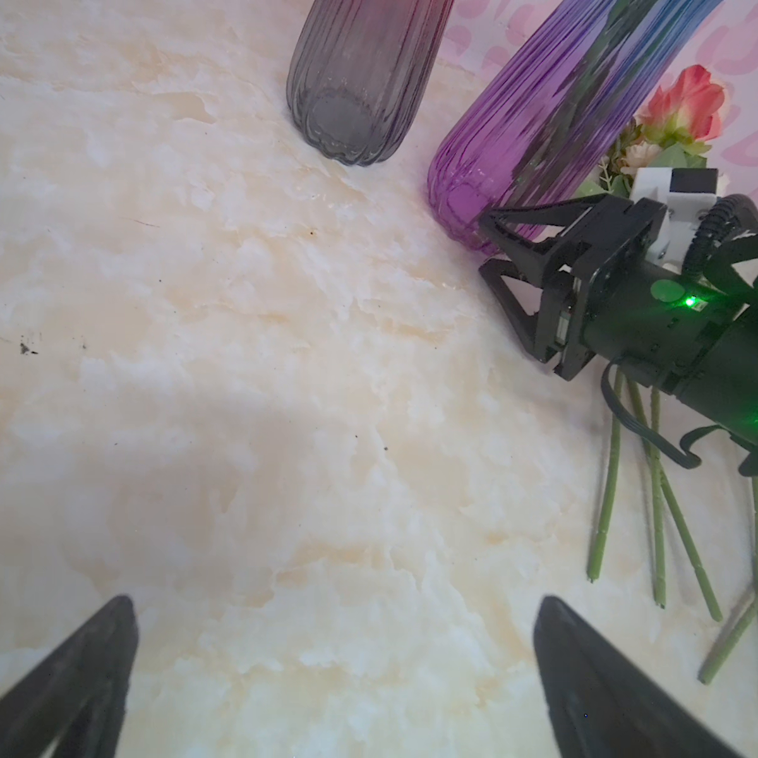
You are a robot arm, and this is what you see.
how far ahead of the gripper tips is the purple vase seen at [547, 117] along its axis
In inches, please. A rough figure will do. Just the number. 10
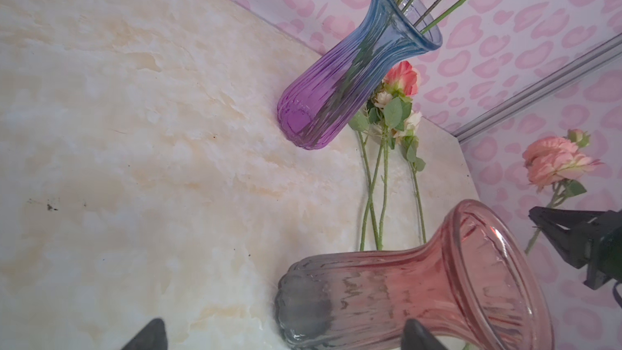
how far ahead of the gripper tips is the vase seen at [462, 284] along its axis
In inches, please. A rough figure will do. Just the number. 2
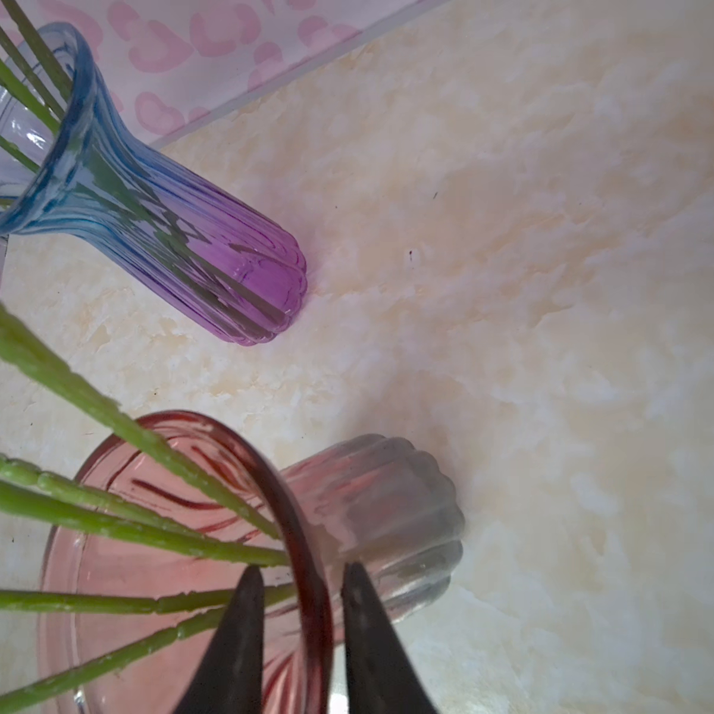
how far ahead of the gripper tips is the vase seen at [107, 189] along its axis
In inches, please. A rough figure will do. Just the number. 6
